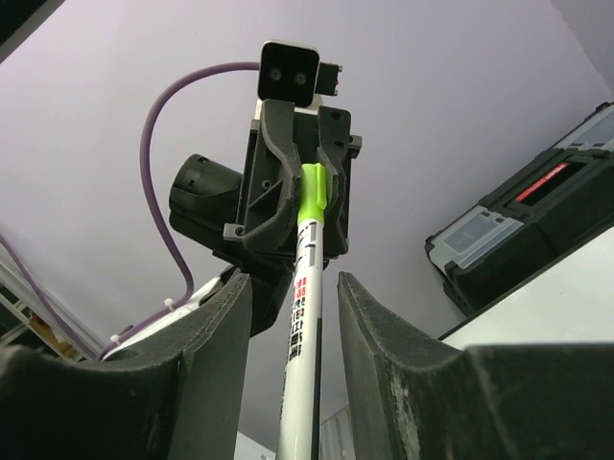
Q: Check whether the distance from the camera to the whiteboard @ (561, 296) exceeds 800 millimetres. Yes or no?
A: no
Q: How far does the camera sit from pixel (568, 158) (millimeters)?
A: 564 millimetres
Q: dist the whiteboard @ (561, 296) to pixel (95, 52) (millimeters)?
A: 789 millimetres
